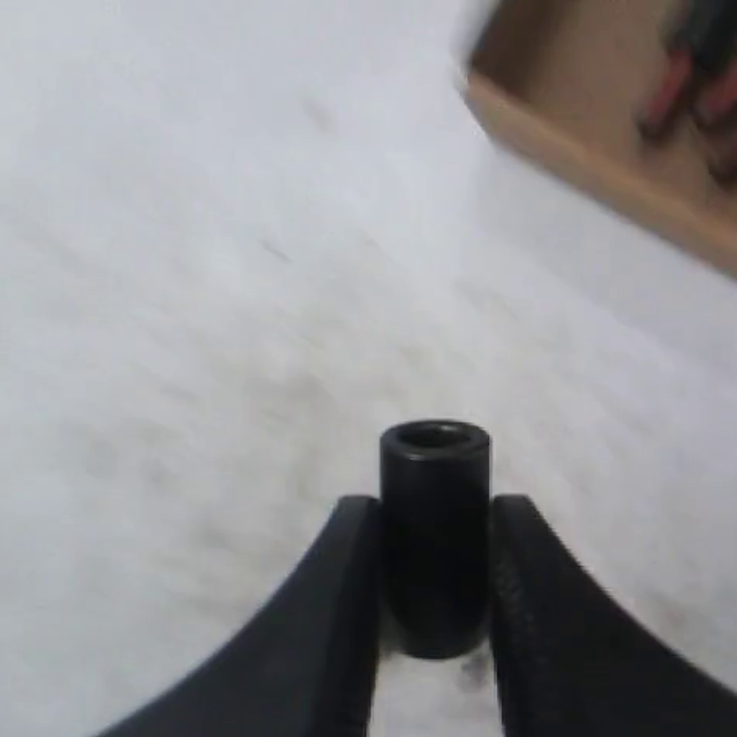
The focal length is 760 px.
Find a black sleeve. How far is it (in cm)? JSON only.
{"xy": [435, 538], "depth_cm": 10.8}
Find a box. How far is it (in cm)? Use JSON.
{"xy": [683, 218], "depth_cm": 27.4}
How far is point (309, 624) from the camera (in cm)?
8.0
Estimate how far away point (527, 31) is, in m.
0.32
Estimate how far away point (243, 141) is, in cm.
35.9
